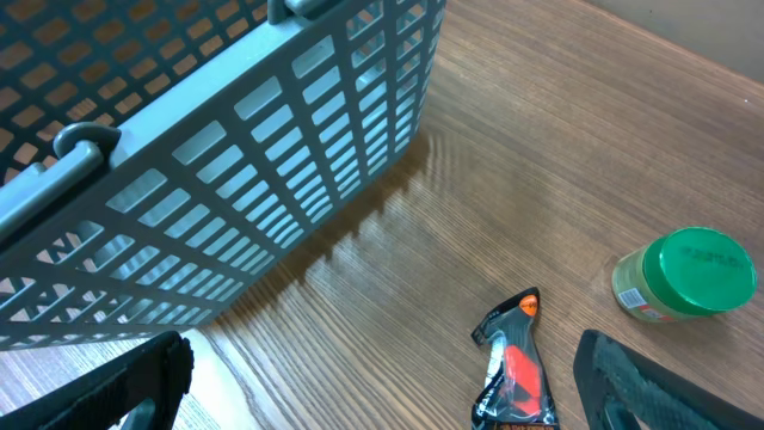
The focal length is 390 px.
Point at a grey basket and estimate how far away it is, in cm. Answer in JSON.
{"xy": [149, 226], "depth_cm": 20.2}
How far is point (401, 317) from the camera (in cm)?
37.7
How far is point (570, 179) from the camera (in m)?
0.42
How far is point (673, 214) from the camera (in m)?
0.39
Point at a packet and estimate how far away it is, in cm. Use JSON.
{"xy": [513, 405], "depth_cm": 32.3}
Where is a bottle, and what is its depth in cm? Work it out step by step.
Pixel: (685, 278)
Endpoints: (674, 231), (691, 317)
Apparent span = √((691 - 674)² + (317 - 231)²) = 88 px
Actual span ≈ 6.6 cm
Depth = focal length · actual span / apparent span = 390 · 6.6 / 88 = 29.2 cm
